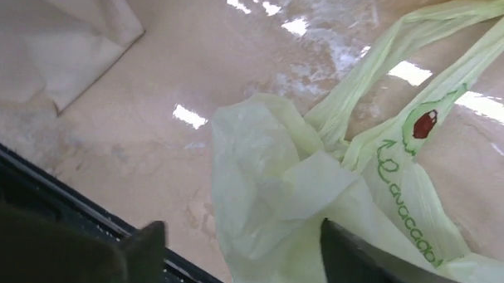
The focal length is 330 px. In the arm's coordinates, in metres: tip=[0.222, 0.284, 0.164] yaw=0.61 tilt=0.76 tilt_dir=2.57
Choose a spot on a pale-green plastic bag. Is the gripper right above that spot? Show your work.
Pale-green plastic bag: pixel (268, 212)
Spot straight below the gripper: (261, 211)
Offset right in the image ≈ 0.005 m
Offset up in the image ≈ 0.000 m
Image right, in the arm's axes = (cos(yaw), sin(yaw)) = (cos(0.61), sin(0.61)) = (0.820, 0.573)
Image up, in the arm's axes = (-sin(yaw), cos(yaw)) = (-0.573, 0.820)
Move = offset right * image right + offset up * image up = 0.005 * (0.820, 0.573) + 0.000 * (-0.573, 0.820) = (0.004, 0.003) m
New position = tip + move = (0.222, 0.284) + (0.004, 0.003) = (0.226, 0.287) m
Length of the move = sqrt(0.004^2 + 0.003^2) = 0.005 m
Lined up (within 0.02 m)? 0.005 < 0.02, so yes
